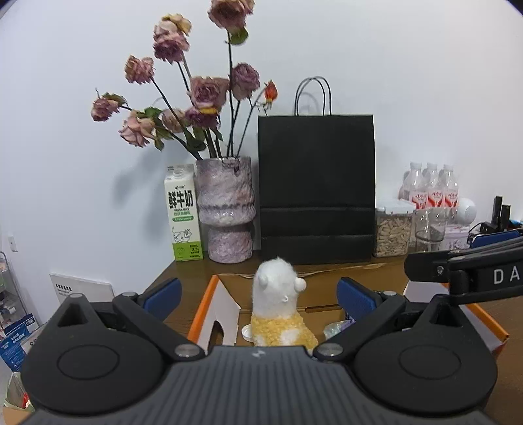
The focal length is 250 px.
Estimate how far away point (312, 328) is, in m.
0.32
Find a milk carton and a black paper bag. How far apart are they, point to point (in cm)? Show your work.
Milk carton: pixel (183, 216), depth ≈ 56.3 cm
Black paper bag: pixel (315, 190), depth ≈ 50.8 cm
Gap across the image ≈ 30.5 cm
Depth gap = 56.3 − 50.8 = 5.5 cm
Total distance = √(gap across the image² + depth gap²) = √(30.5² + 5.5²) = 31.0 cm
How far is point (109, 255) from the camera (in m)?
0.73
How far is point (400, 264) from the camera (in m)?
0.34
